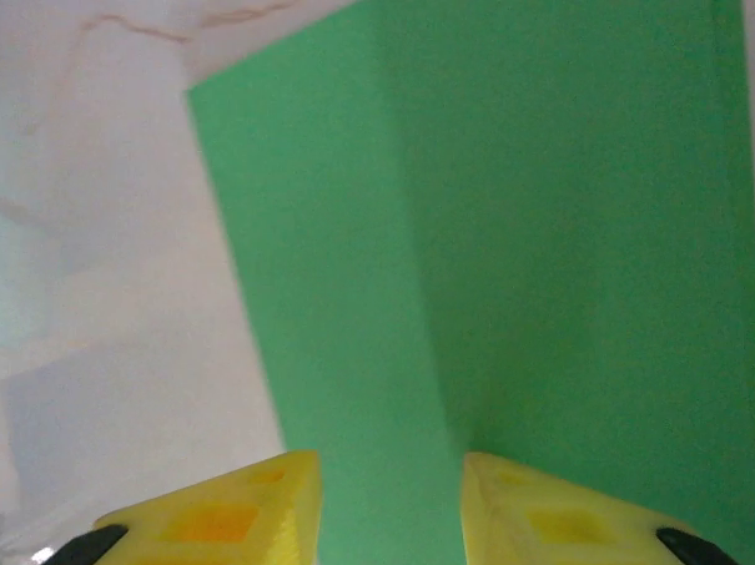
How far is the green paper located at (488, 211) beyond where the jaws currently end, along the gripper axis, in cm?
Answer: 0.9 centimetres.
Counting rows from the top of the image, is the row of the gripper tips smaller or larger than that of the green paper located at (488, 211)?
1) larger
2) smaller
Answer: 1
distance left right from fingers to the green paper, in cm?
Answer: Right by 1.5 centimetres.
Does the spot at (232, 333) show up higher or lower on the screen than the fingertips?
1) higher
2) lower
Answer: 1
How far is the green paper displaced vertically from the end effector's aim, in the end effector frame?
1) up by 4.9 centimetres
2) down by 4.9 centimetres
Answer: 1
